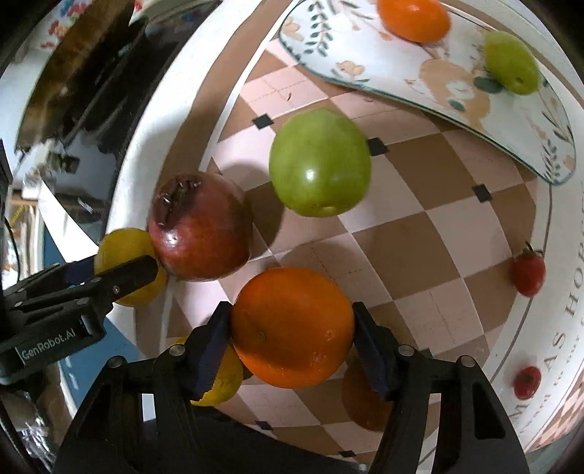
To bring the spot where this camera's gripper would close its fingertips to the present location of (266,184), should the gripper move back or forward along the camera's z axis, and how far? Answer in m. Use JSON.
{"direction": "forward", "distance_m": 0.021}

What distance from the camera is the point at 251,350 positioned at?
0.091 metres

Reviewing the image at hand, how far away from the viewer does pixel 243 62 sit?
154 mm

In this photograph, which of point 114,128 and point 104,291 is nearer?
point 104,291

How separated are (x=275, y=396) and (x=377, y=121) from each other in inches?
8.67

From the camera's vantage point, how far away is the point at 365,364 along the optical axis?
0.272 feet

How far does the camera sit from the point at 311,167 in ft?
0.298

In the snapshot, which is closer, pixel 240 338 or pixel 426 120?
pixel 240 338

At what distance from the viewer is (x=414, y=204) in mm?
124

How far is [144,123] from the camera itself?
0.621ft

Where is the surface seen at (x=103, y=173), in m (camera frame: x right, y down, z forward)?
(-0.246, -0.098, 0.207)

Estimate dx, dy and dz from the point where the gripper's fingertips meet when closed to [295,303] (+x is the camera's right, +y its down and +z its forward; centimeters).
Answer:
(0.1, -1.4, -3.9)

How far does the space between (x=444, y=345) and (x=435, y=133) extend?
0.483 ft

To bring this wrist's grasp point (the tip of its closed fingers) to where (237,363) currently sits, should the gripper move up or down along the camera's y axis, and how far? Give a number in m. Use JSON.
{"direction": "down", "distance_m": 0.044}

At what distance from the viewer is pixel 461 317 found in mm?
116

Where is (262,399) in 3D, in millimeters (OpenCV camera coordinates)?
(-23, 126, 156)

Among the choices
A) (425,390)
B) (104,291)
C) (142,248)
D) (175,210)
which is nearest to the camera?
(425,390)

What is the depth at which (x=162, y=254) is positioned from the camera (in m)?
0.109

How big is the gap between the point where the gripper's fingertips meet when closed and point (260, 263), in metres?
0.041

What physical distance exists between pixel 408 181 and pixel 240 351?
137 millimetres

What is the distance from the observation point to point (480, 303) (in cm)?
11.1

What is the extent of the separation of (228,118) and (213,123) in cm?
1.5

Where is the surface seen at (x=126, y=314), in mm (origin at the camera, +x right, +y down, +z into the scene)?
(-187, 76, 199)

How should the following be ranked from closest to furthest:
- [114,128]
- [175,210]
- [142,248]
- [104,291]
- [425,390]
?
[425,390]
[104,291]
[175,210]
[142,248]
[114,128]

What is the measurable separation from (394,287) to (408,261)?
0.061ft

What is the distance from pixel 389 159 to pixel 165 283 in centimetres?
20.2

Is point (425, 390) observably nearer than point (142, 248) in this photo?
Yes
